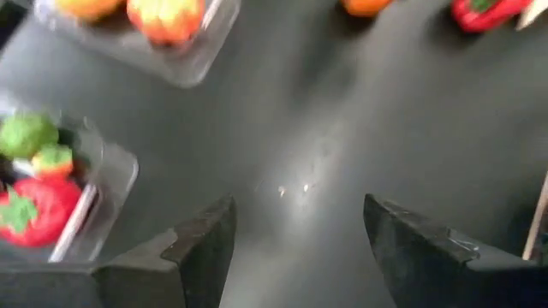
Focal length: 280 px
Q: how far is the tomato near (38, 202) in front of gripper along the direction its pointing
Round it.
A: About 0.13 m
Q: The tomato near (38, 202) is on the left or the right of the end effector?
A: Left
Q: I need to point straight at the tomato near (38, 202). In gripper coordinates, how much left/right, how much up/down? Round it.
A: Left by 0.23 m and down by 0.07 m
